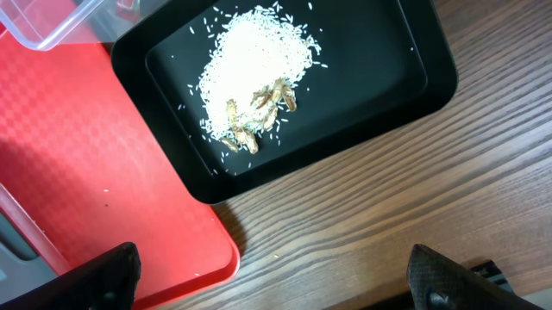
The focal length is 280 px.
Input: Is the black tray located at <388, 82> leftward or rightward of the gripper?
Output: Right for the black tray located at <388, 82>.
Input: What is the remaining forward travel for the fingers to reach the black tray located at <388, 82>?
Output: I'd say 20 cm.
